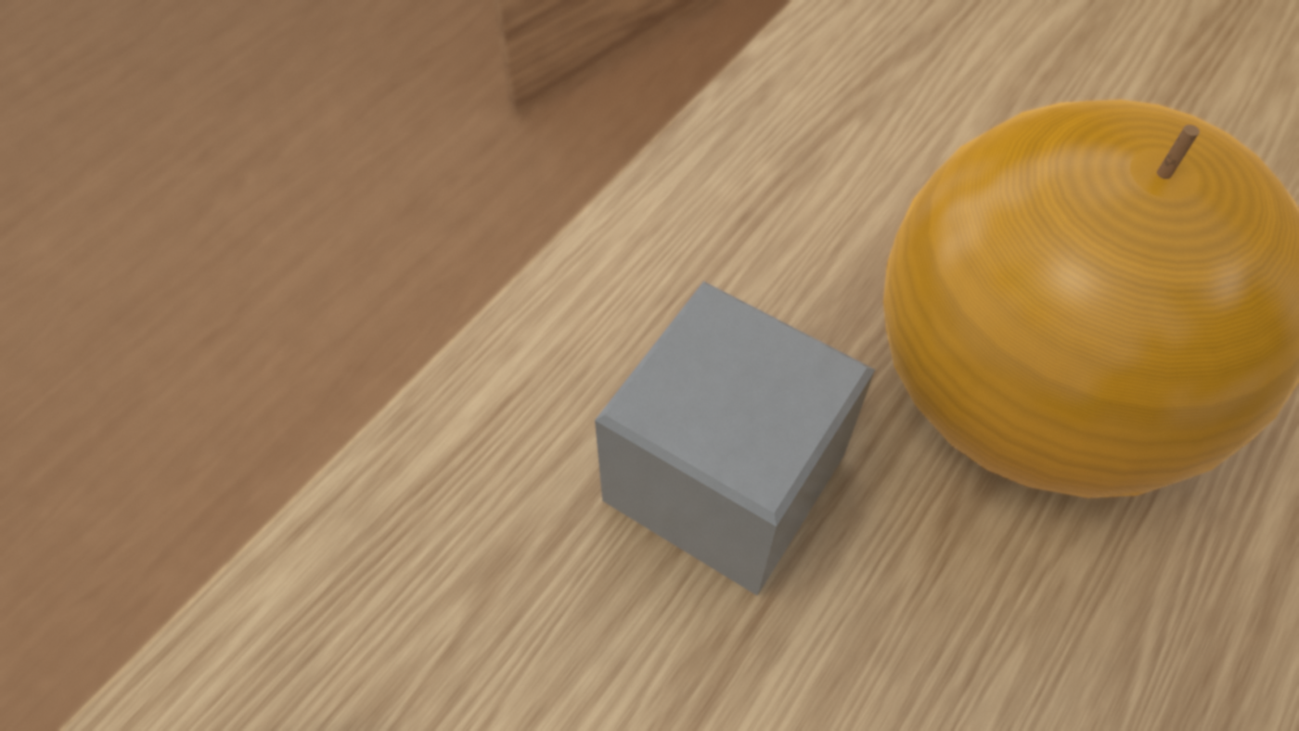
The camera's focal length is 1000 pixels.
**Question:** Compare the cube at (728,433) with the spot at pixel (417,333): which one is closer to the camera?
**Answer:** the cube at (728,433)

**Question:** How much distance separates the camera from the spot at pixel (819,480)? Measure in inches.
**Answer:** roughly 8.0 inches

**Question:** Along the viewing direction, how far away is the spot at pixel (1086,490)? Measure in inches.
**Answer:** roughly 7.4 inches

